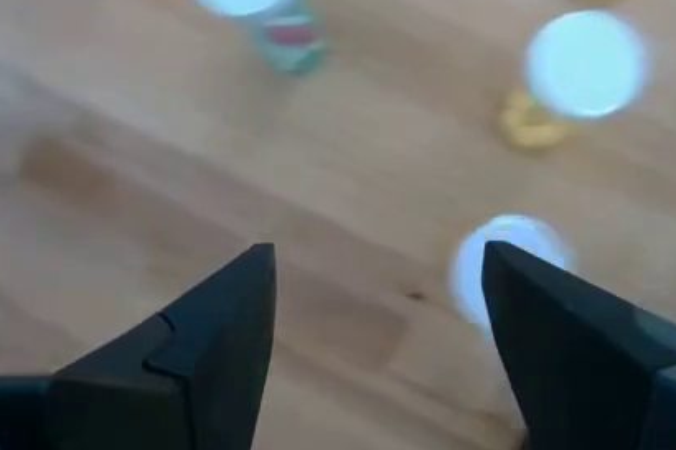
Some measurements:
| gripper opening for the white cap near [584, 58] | 1in |
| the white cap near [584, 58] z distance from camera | 5in |
